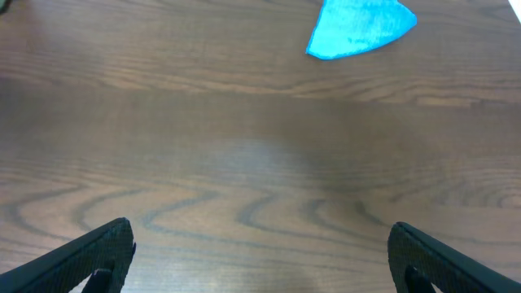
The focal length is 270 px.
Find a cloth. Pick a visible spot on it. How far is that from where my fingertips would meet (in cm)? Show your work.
Where the fingertips would meet: pixel (257, 242), depth ≈ 9.5 cm
Cloth: pixel (361, 24), depth ≈ 51.1 cm
Ahead = object depth - fingertip depth = 51.1 - 9.5 = 41.6 cm
Right of the fingertips ≈ 20.1 cm
Down from the fingertips ≈ -26.9 cm
Distance = √(ahead² + right² + down²) = √(41.6² + 20.1² + (-26.9)²) = 53.5 cm
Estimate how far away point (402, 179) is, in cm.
40.7
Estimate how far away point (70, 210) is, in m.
0.374
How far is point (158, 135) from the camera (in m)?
0.427
